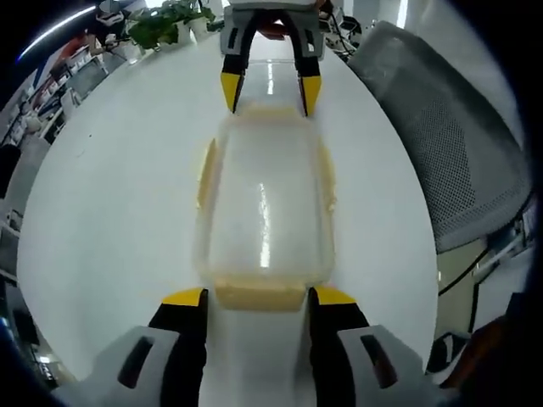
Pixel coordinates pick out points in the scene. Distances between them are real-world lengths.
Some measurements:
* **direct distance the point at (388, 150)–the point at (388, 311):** 17.8 cm
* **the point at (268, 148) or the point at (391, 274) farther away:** the point at (268, 148)
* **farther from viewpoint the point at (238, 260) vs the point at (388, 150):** the point at (388, 150)
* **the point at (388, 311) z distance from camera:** 10.8 cm
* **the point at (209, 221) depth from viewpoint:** 14.7 cm
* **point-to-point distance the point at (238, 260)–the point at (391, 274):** 13.2 cm
